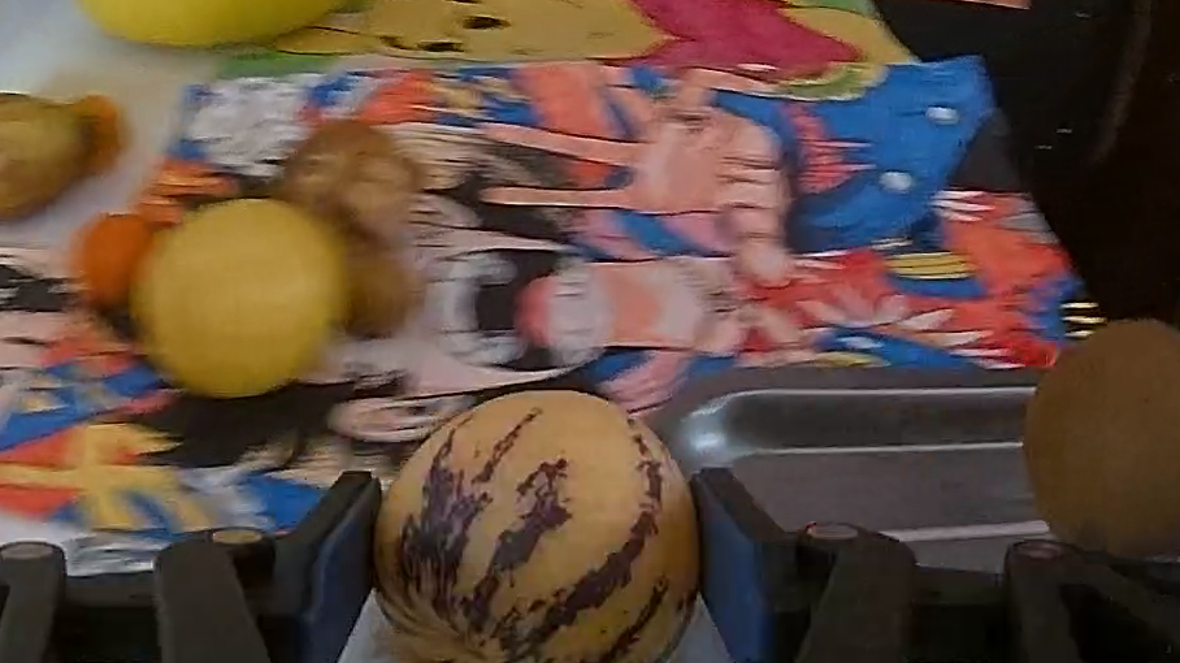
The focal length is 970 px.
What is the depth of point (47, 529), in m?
0.218
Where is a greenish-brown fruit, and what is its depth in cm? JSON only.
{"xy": [7, 155], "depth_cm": 32.1}
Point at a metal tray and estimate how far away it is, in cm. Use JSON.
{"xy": [864, 442], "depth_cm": 26.5}
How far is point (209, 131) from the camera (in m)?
0.407
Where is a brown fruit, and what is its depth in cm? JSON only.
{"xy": [1146, 450], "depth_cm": 17.2}
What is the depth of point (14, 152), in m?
0.322
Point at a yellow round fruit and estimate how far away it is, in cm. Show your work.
Location: (241, 294)
Opposite edges: (138, 319), (347, 278)
Apparent size = √((347 − 138)² + (319 − 278)²) = 213 px
Actual size ≈ 6.1 cm
Depth = focal length × actual size ÷ apparent size = 970 × 6.1 ÷ 213 = 27.8 cm
